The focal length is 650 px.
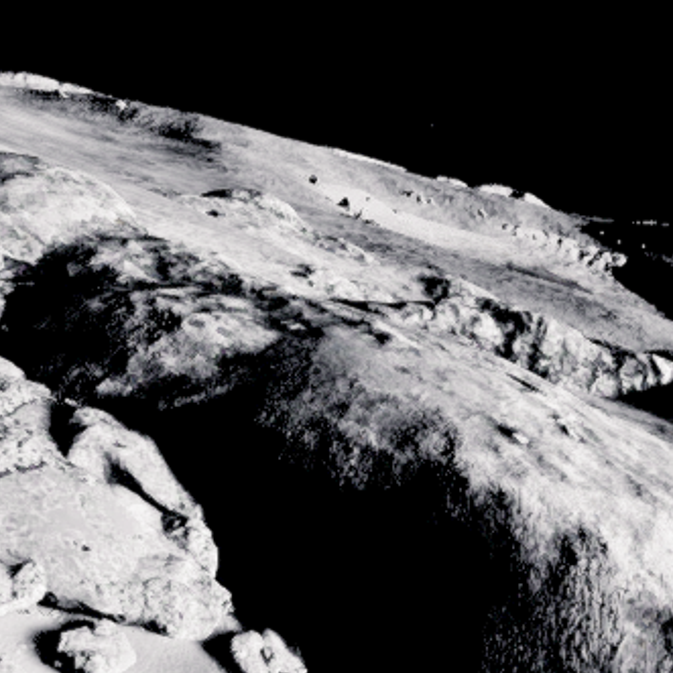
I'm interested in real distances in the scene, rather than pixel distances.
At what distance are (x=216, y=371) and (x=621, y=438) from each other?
6603mm

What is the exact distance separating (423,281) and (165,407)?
106 ft

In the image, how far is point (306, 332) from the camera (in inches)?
360

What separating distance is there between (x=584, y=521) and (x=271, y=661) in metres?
3.33

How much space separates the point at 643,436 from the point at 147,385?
33.2ft

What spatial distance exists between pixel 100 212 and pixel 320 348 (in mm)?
5705

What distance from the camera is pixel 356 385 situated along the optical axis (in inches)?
304

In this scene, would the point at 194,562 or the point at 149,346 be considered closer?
the point at 194,562

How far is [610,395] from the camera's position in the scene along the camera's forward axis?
807 inches

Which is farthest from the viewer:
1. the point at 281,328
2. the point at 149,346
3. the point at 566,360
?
the point at 566,360

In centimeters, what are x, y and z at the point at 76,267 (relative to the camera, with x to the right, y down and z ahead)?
(-384, -94, 1042)

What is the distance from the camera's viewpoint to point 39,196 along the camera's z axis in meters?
11.5

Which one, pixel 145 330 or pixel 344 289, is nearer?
pixel 145 330

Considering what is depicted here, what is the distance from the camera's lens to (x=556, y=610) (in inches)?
221

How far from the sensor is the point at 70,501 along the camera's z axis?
18.2 ft

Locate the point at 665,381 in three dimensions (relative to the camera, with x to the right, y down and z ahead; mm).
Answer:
(11272, 1554, 21295)

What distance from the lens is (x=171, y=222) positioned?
21.5 m

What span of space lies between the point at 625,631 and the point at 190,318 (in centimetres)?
614

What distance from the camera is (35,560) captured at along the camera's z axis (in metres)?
4.93

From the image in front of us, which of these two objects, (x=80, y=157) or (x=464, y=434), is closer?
(x=464, y=434)

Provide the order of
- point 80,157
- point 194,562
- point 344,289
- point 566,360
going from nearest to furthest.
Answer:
point 194,562 → point 566,360 → point 344,289 → point 80,157

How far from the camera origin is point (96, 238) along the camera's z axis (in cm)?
1138

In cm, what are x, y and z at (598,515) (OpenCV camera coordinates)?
(273, 186, 633)
